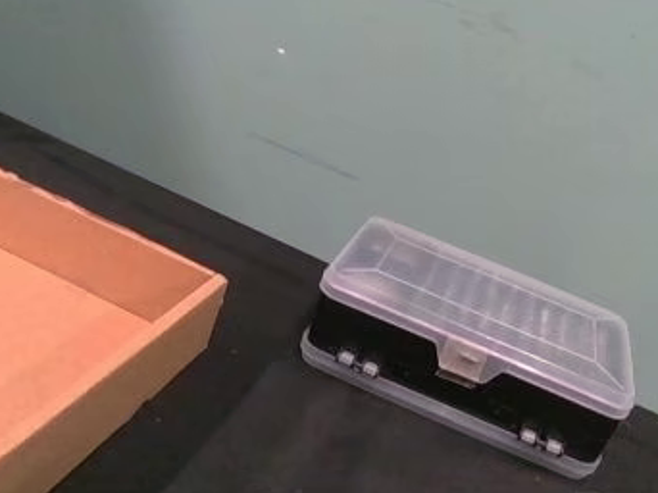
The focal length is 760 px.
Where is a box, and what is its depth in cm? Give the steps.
Location: (437, 330)
Edge pixels: (321, 279), (629, 411)
Size in the image = √((629 - 321)² + (411 - 279)²) = 335 px
Actual size ≈ 15.1 cm
Depth = focal length · actual size / size in the image = 760 · 15.1 / 335 = 34.3 cm
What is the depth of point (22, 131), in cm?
48.3
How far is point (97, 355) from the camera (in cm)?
32.7
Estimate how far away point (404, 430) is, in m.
0.351
